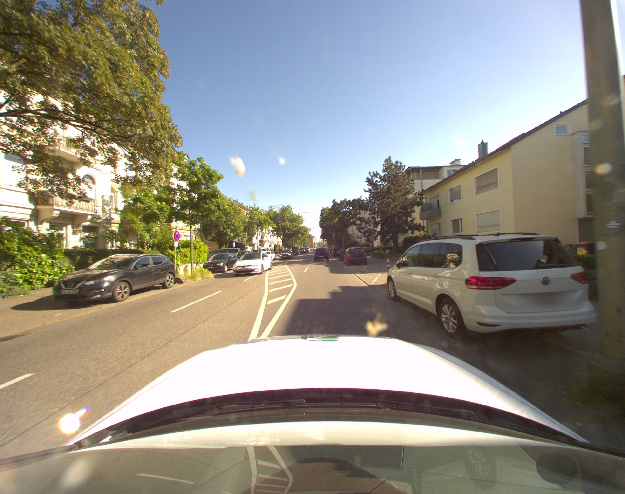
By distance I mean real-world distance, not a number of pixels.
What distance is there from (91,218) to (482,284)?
2375cm

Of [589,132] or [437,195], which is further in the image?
[437,195]

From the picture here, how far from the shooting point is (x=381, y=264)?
17670mm

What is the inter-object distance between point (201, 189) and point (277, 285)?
6.64 meters

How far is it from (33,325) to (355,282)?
9.67 metres

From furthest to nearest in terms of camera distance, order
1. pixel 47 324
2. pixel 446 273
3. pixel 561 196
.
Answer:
pixel 561 196
pixel 47 324
pixel 446 273

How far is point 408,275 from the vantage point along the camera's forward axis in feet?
17.7

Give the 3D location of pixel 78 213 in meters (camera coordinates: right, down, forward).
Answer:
(-16.80, -2.25, 16.51)

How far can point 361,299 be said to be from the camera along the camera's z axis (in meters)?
6.75

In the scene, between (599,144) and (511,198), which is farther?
(511,198)

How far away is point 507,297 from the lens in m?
3.21

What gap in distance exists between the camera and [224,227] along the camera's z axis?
3540 cm

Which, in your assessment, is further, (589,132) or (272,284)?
(272,284)

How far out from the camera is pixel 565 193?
16.2 m

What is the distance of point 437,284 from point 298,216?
5088cm

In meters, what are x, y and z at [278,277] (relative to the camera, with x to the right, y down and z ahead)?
(-1.99, 1.64, 12.21)

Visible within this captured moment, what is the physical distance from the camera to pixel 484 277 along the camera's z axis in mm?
3233

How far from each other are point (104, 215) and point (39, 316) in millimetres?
17206

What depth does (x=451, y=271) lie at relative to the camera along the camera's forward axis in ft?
12.4

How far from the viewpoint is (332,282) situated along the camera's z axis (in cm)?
1041

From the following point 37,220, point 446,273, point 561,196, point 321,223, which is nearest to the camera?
point 446,273

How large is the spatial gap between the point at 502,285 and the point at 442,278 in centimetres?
86

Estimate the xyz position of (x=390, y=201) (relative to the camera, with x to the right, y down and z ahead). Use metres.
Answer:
(7.34, -4.32, 23.37)
